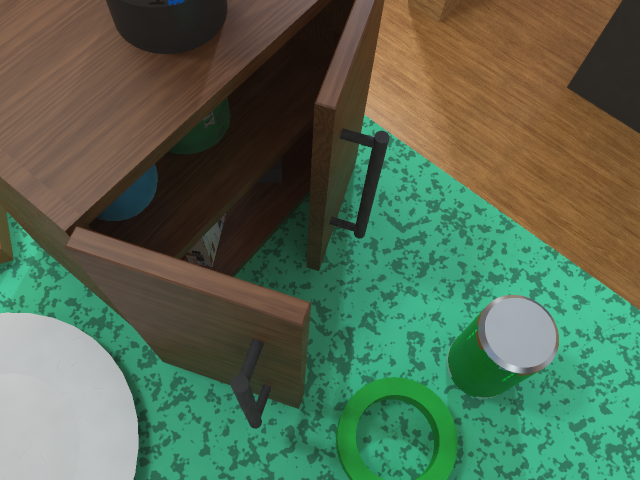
range to the can at [503, 346]	489 mm
required jaw opening for the can at [503, 346]	61 mm
lens-to-roll of tape at [412, 397] distance	567 mm
